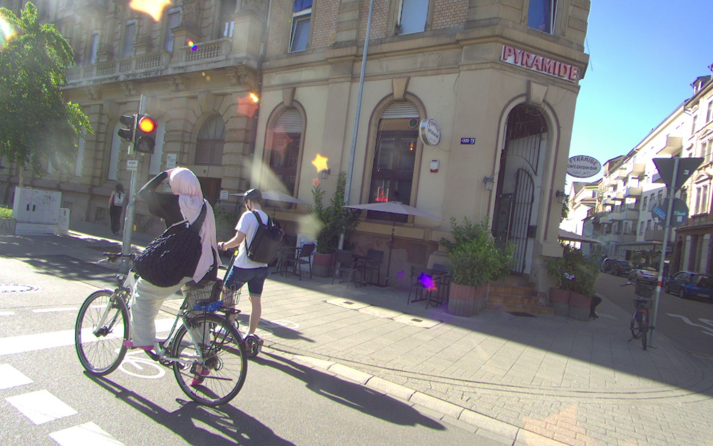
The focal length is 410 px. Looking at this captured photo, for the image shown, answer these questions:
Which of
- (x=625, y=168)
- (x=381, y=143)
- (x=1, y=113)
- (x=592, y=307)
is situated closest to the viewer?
(x=592, y=307)

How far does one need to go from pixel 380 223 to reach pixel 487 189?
117 inches

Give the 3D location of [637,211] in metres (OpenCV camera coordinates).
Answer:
(33.27, -1.27, 47.98)

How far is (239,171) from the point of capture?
1412 cm

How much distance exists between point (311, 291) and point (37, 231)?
1037 centimetres

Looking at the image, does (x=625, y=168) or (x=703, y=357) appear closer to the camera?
(x=703, y=357)

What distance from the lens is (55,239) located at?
12.8 metres

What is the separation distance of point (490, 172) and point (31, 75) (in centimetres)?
1460

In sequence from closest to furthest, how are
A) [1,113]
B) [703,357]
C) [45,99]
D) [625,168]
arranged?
[703,357], [1,113], [45,99], [625,168]

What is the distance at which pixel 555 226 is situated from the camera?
10.5 metres

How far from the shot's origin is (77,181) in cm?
2077

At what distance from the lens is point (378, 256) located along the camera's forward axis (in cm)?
1102

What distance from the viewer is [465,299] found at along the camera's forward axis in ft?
26.6

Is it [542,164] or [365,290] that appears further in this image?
[542,164]

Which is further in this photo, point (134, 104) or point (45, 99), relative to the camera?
point (134, 104)

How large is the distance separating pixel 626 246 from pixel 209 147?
48081mm

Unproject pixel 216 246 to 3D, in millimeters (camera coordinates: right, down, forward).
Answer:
(-1169, 187, 3369)

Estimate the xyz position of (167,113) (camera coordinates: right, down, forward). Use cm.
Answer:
(-780, -431, 1678)

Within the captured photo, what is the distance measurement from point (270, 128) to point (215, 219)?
434 inches

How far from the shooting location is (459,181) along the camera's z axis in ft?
32.8

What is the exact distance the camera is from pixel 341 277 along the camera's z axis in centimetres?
1141

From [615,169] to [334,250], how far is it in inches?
2742

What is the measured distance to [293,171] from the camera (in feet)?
43.4
